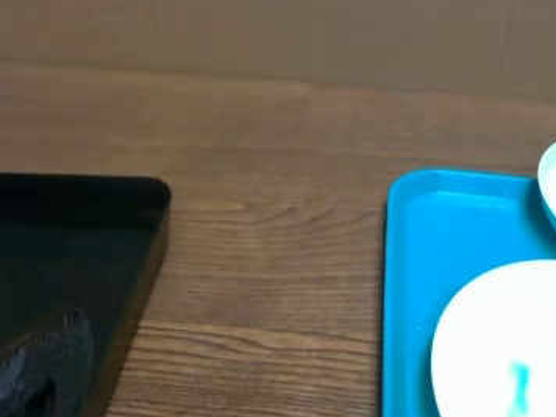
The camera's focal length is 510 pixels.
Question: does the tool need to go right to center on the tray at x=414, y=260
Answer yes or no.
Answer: yes

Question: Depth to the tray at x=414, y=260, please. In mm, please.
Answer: 354 mm

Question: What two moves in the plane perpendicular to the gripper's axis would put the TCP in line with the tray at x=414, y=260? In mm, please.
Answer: 52 mm to the right, 150 mm down

